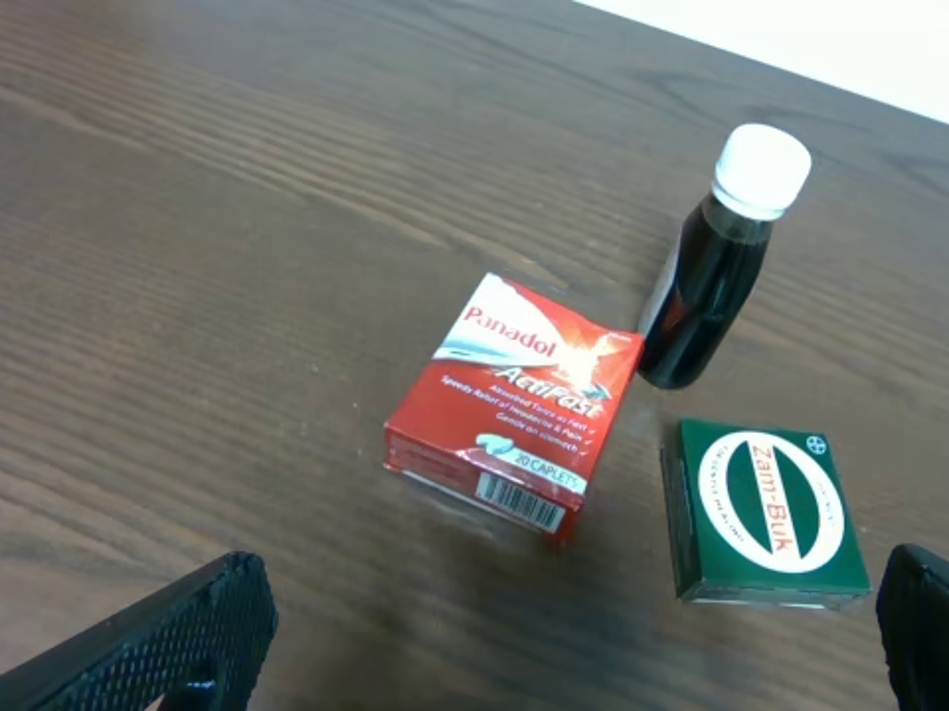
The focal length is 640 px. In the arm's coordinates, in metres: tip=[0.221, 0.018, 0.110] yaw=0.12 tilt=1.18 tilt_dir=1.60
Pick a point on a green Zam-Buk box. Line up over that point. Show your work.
Green Zam-Buk box: pixel (764, 544)
Going straight down, the gripper lands: below the image
Error right in the image ≈ 0.096 m
Error up in the image ≈ 0.059 m
Image right, in the arm's axes = (cos(yaw), sin(yaw)) = (cos(0.12), sin(0.12)) = (0.993, 0.120)
Image up, in the arm's axes = (-sin(yaw), cos(yaw)) = (-0.120, 0.993)
Move = error right * image right + error up * image up = 0.096 * (0.993, 0.120) + 0.059 * (-0.120, 0.993) = (0.088, 0.070) m
Goal = tip + move = (0.221, 0.018) + (0.088, 0.070) = (0.309, 0.088) m
Length of the move = sqrt(0.088^2 + 0.070^2) = 0.112 m
Lined up before the move (within 0.02 m)? 0.112 >= 0.02, so no
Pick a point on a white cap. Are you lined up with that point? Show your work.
White cap: pixel (764, 160)
Going straight down, the gripper lands: below the image
Error right in the image ≈ 0.075 m
Error up in the image ≈ 0.158 m
Image right, in the arm's axes = (cos(yaw), sin(yaw)) = (cos(0.12), sin(0.12)) = (0.993, 0.120)
Image up, in the arm's axes = (-sin(yaw), cos(yaw)) = (-0.120, 0.993)
Move = error right * image right + error up * image up = 0.075 * (0.993, 0.120) + 0.158 * (-0.120, 0.993) = (0.056, 0.166) m
Goal = tip + move = (0.221, 0.018) + (0.056, 0.166) = (0.277, 0.184) m
Length of the move = sqrt(0.056^2 + 0.166^2) = 0.175 m
Lined up (within 0.02 m)? 0.175 >= 0.02, so no
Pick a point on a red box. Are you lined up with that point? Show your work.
Red box: pixel (501, 423)
Going straight down, the gripper lands: below the image
Error right in the image ≈ 0.001 m
Error up in the image ≈ 0.093 m
Image right, in the arm's axes = (cos(yaw), sin(yaw)) = (cos(0.12), sin(0.12)) = (0.993, 0.120)
Image up, in the arm's axes = (-sin(yaw), cos(yaw)) = (-0.120, 0.993)
Move = error right * image right + error up * image up = 0.001 * (0.993, 0.120) + 0.093 * (-0.120, 0.993) = (-0.010, 0.092) m
Goal = tip + move = (0.221, 0.018) + (-0.010, 0.092) = (0.211, 0.110) m
Length of the move = sqrt((-0.010)^2 + 0.092^2) = 0.093 m
Lined up (within 0.02 m)? 0.093 >= 0.02, so no
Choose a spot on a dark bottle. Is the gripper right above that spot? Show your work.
Dark bottle: pixel (710, 267)
Going straight down, the gripper lands: below the image
Error right in the image ≈ 0.071 m
Error up in the image ≈ 0.147 m
Image right, in the arm's axes = (cos(yaw), sin(yaw)) = (cos(0.12), sin(0.12)) = (0.993, 0.120)
Image up, in the arm's axes = (-sin(yaw), cos(yaw)) = (-0.120, 0.993)
Move = error right * image right + error up * image up = 0.071 * (0.993, 0.120) + 0.147 * (-0.120, 0.993) = (0.053, 0.154) m
Goal = tip + move = (0.221, 0.018) + (0.053, 0.154) = (0.274, 0.172) m
Length of the move = sqrt(0.053^2 + 0.154^2) = 0.163 m
Lined up (within 0.02 m)? 0.163 >= 0.02, so no
